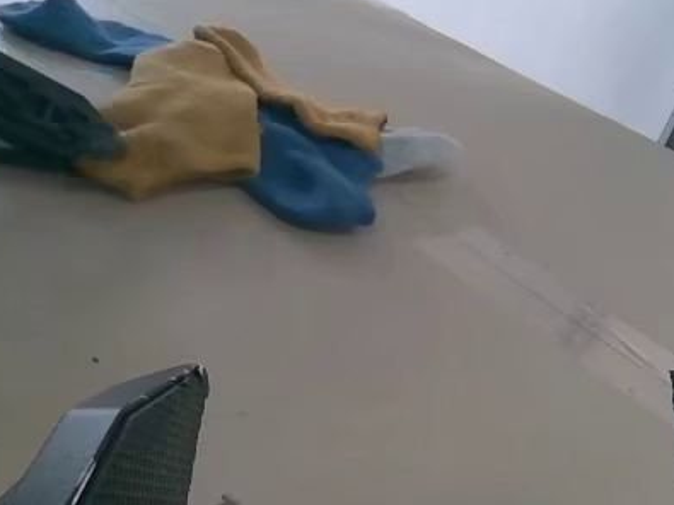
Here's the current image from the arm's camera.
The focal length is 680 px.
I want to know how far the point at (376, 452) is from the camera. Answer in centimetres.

The depth is 22.7 cm.

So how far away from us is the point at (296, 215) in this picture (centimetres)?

It's about 34.8 cm away.

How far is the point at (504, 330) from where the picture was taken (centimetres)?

Estimated at 31.4 cm.

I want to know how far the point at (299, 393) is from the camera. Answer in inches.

Approximately 9.6 in.

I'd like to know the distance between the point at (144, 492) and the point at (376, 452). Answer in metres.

Straight line: 0.161 m.

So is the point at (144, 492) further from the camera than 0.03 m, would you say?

yep

